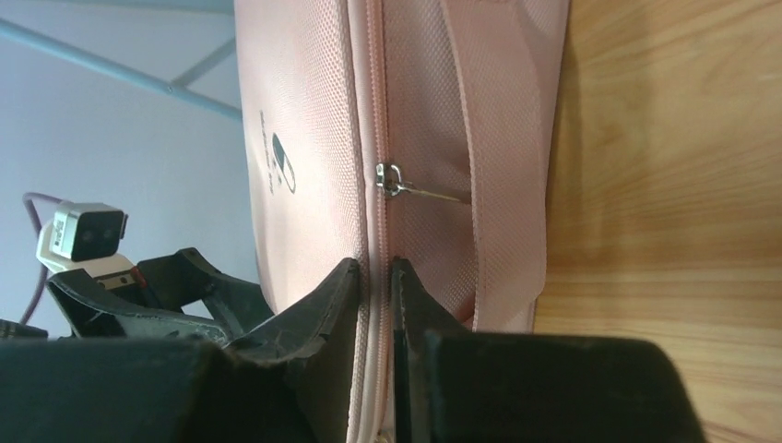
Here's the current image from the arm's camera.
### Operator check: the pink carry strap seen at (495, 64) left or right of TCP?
right

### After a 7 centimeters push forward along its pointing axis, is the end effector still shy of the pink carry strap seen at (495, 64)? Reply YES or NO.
NO

